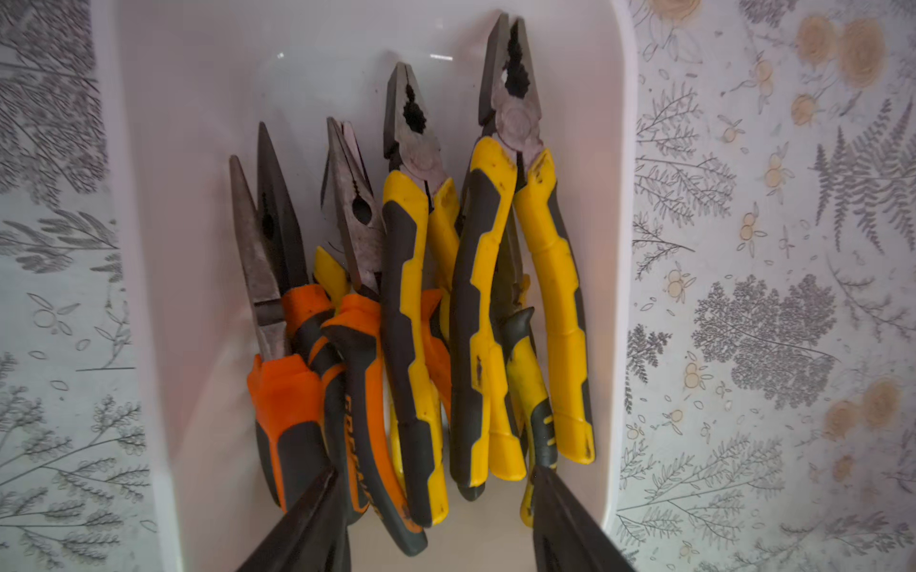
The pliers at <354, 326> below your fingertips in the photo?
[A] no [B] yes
A
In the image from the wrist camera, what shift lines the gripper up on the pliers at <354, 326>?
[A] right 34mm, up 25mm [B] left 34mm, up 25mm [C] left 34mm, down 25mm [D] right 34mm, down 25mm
B
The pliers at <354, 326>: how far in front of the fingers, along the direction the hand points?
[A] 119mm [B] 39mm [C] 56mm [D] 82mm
B
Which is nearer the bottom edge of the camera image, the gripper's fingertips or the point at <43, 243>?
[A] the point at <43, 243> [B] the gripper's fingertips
B
